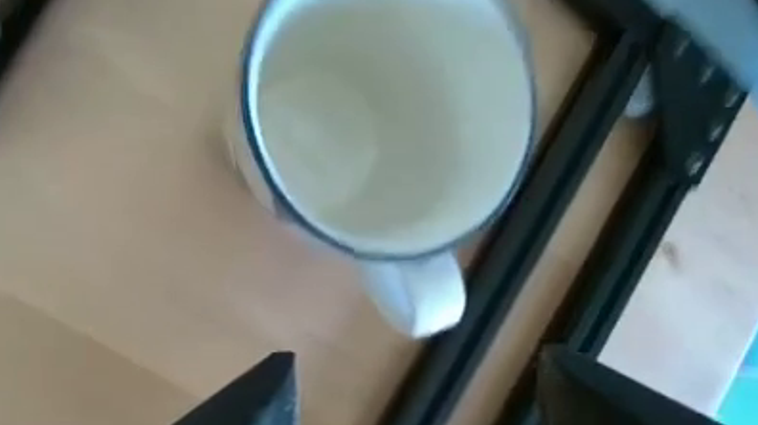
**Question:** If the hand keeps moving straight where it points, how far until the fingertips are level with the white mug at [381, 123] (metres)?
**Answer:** ~0.177 metres

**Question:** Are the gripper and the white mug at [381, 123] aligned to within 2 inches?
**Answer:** yes

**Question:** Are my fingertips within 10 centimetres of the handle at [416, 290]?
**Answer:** yes

